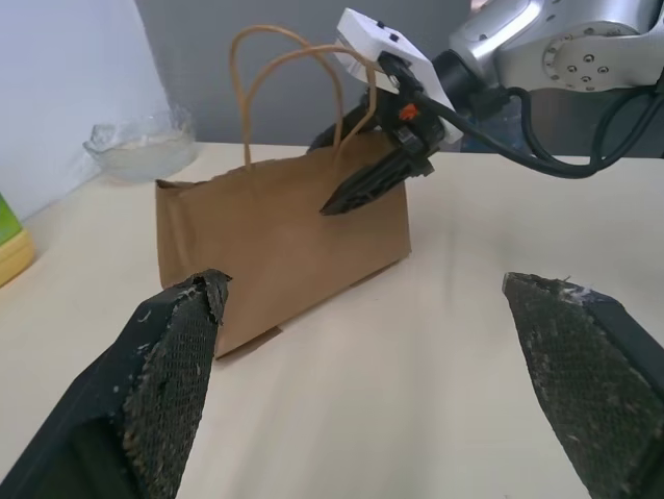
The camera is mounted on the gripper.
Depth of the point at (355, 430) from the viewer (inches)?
Around 10.3 in
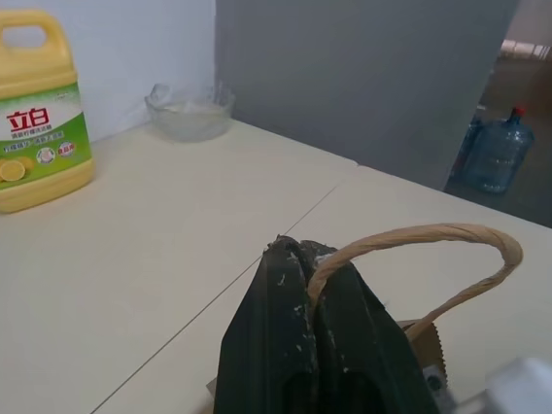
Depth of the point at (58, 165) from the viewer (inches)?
Around 19.6 in
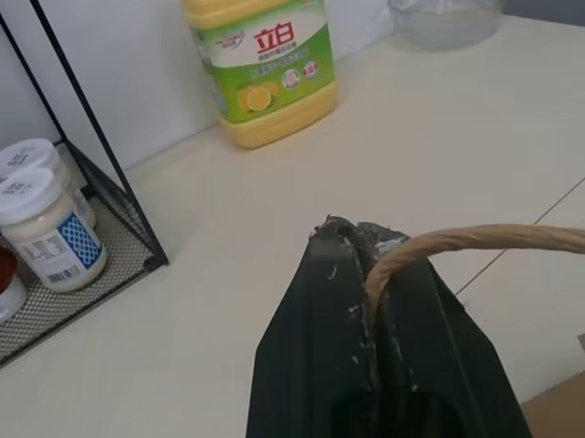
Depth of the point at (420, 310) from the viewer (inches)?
Around 2.6 in
